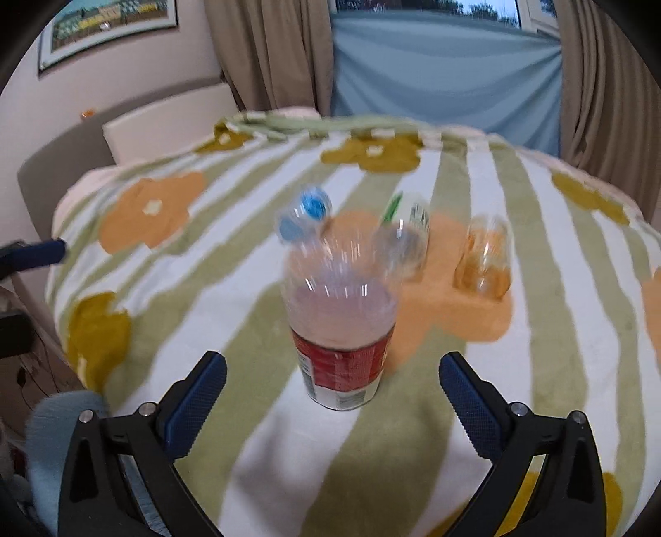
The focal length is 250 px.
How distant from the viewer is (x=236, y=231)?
15.09 inches

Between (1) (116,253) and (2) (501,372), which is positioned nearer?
(2) (501,372)

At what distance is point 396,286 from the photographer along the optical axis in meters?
0.26

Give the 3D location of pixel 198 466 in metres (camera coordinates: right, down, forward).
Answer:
(-0.106, 0.147, 0.142)

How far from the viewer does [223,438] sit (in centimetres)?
15.8

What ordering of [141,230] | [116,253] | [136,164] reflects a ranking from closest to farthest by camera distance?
[116,253] < [141,230] < [136,164]

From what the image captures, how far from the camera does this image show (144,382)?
0.19 m

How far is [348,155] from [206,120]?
77.9 centimetres

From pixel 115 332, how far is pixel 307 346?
242mm

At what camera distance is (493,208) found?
34.9 centimetres

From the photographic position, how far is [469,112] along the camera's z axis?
2.574ft

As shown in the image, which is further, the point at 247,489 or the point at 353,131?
the point at 353,131

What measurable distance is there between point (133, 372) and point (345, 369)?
23.0 centimetres

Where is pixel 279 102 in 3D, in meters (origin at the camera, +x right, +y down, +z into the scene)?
(-0.225, -0.788, 0.890)

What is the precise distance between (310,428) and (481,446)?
0.439ft

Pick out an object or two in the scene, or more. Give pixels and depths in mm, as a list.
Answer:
- orange-tinted cup [484,264]: 213 mm
- striped flower blanket [256,434]: 162 mm

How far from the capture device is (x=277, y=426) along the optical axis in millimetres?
168

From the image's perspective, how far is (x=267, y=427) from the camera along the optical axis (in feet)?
0.55
